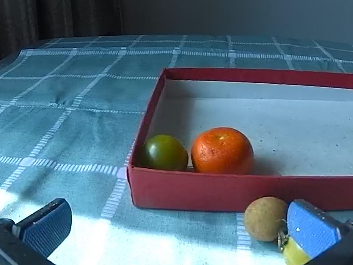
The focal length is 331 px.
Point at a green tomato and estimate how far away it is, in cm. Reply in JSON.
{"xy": [165, 151], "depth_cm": 22.4}
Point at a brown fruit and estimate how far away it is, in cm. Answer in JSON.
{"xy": [265, 218], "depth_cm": 17.7}
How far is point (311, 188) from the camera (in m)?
0.192
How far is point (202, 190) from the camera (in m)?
0.199
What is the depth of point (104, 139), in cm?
29.5
